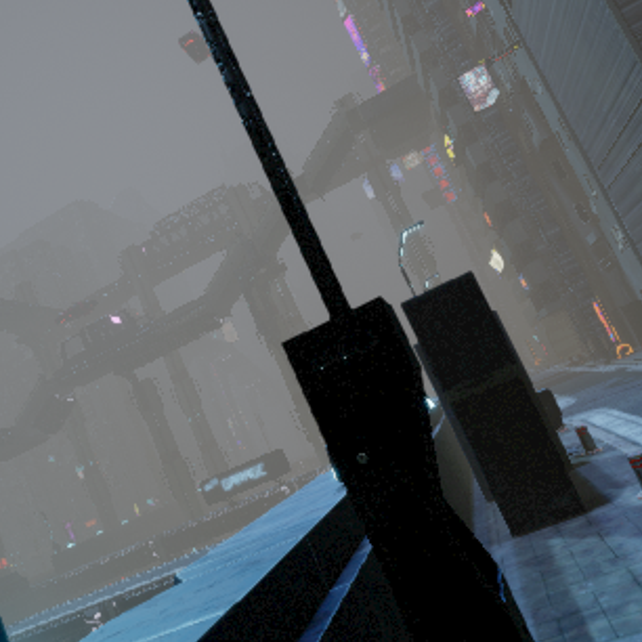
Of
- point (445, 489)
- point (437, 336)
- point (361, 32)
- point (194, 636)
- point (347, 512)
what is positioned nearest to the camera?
point (194, 636)

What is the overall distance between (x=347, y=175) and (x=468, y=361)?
73024 millimetres

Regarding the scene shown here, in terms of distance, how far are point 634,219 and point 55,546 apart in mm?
62661

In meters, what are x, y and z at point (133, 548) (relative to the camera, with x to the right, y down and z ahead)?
(-17.78, 21.46, 60.29)

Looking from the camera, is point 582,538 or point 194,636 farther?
point 582,538

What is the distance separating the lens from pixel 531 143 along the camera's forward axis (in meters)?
43.9

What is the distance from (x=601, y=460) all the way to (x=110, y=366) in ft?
192

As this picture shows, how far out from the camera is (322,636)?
3.16 metres

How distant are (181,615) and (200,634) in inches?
23.9

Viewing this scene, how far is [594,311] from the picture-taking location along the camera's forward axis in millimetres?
39626

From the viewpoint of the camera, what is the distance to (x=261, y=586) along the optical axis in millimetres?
3139

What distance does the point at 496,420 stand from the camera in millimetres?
10379

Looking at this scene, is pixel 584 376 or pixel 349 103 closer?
pixel 584 376

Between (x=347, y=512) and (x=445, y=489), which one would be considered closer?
(x=347, y=512)

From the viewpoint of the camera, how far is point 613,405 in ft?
67.6

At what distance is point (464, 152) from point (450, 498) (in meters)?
44.9

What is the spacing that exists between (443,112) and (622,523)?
47.8 metres

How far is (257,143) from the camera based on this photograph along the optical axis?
3711 millimetres

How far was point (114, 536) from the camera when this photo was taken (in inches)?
2895

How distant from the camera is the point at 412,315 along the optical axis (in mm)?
10078

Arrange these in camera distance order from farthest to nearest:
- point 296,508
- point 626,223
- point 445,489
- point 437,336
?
1. point 626,223
2. point 445,489
3. point 437,336
4. point 296,508

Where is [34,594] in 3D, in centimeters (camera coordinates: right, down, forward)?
(-2611, 2495, 5712)

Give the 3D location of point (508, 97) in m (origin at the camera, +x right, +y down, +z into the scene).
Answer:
(11.47, -13.90, 44.77)
